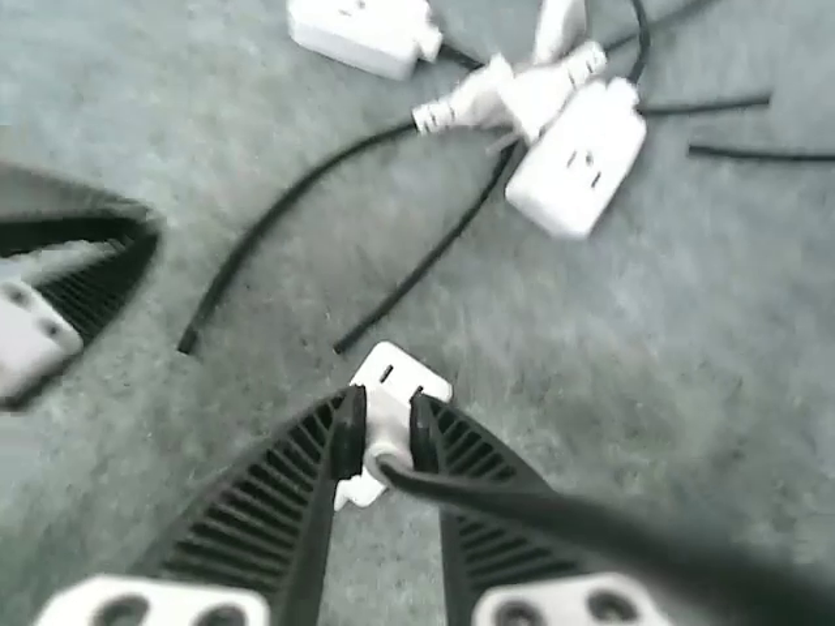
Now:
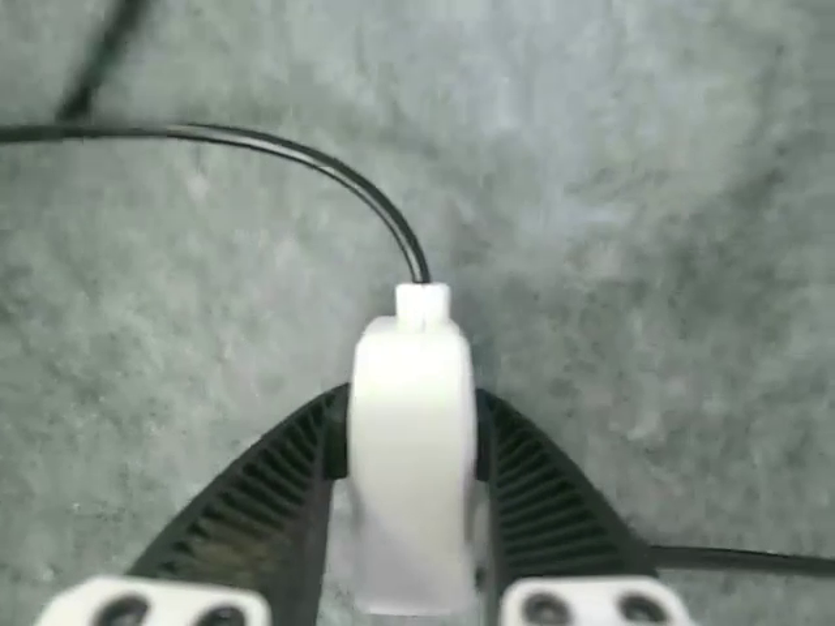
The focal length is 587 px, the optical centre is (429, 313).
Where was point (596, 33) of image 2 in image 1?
[655, 352]
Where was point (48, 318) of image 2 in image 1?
hidden
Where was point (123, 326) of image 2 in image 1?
hidden
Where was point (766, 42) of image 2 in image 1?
[755, 374]
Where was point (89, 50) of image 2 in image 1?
[363, 310]
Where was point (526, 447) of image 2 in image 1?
on the gripper
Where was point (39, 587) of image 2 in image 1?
out of view
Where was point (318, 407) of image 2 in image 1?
on the gripper
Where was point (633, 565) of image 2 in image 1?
on the gripper
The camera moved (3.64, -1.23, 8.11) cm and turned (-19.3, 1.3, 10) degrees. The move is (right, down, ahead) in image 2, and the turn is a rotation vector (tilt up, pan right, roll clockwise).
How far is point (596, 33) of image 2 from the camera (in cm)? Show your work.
Match in image 1: (655, 352)
Lens distortion: small
Corrected for the turn = (655, 352) rotated by (19.3, -1.3, -10) degrees = (636, 111)
Parallax in y = 111 - 33 = 78 px
Pixels from centre = 111 - 313 = -202 px
Depth = (focal length × move down - pixels from centre × move ahead) / parallax = (587 × (-1.23) - (-202) × 8.11) / 78 = (-722.01 - (-1638.22)) / 78 = 916.21 / 78 = 11.7 cm
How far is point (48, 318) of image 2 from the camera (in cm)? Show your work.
Match in image 1: hidden, so can't triangulate
Depth ≈ 13.3 cm
